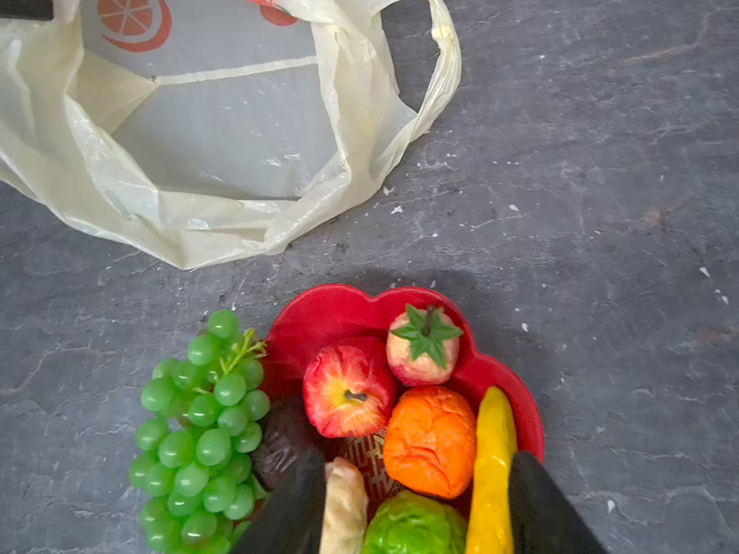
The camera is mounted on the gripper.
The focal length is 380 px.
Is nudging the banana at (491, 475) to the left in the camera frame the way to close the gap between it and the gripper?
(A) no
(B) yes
(B) yes
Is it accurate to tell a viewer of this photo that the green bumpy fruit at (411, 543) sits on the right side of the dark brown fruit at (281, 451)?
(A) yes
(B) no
(A) yes
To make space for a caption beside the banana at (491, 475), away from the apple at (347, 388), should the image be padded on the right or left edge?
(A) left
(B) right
(B) right
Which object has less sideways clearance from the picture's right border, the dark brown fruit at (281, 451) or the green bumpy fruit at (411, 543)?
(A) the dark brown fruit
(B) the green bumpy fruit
(B) the green bumpy fruit
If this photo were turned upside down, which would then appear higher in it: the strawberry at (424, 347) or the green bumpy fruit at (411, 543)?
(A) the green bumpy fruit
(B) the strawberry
(A) the green bumpy fruit
